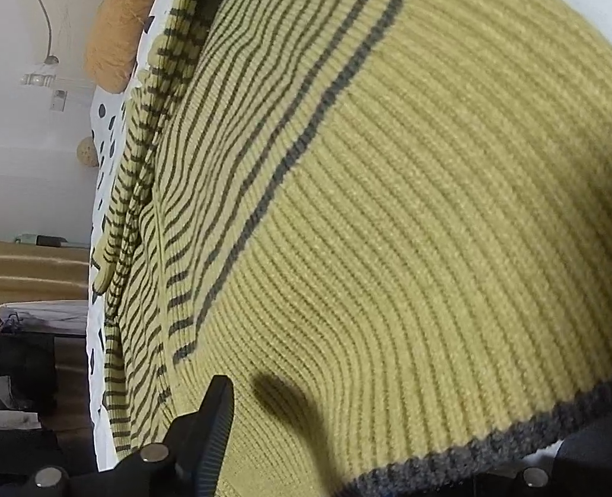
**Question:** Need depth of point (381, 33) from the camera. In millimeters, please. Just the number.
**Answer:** 86

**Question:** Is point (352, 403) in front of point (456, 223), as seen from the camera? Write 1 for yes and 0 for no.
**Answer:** 0

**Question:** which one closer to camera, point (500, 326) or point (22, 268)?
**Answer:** point (500, 326)

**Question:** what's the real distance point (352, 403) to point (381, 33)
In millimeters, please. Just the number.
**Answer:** 102

